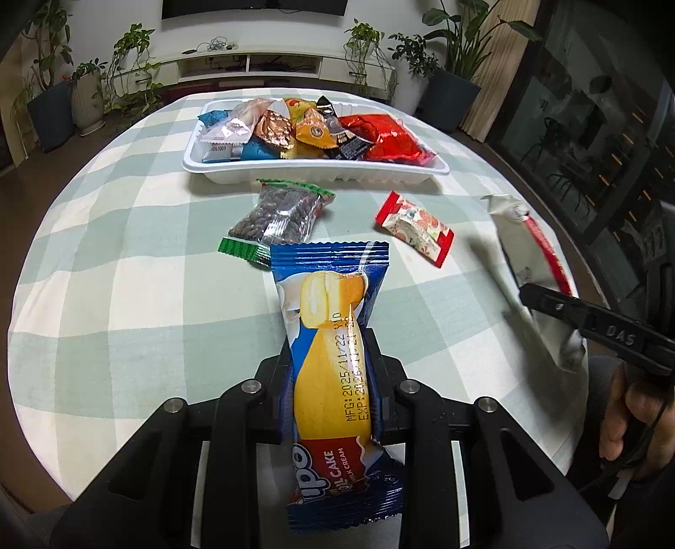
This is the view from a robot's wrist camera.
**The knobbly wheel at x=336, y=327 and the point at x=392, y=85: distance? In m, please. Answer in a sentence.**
I don't see any knobbly wheel in this image.

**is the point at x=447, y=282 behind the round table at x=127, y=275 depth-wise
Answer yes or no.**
yes

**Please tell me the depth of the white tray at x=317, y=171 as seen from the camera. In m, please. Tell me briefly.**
0.220 m from the camera.

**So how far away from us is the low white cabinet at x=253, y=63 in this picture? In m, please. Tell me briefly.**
Depth: 1.365 m.

